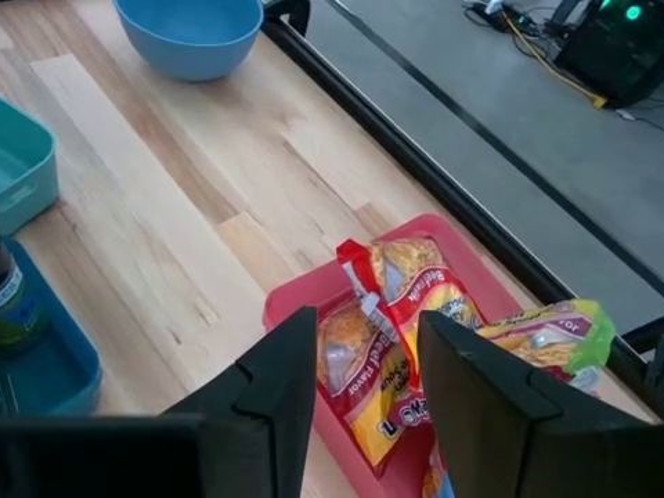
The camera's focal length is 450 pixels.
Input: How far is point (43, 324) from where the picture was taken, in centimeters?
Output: 31.3 centimeters
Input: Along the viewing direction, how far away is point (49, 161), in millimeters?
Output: 342 millimeters
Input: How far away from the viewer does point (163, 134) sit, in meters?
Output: 0.454 meters
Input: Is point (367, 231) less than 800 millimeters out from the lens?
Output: Yes
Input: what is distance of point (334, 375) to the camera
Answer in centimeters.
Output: 31.5 centimeters
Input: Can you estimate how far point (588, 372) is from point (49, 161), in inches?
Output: 15.5 inches
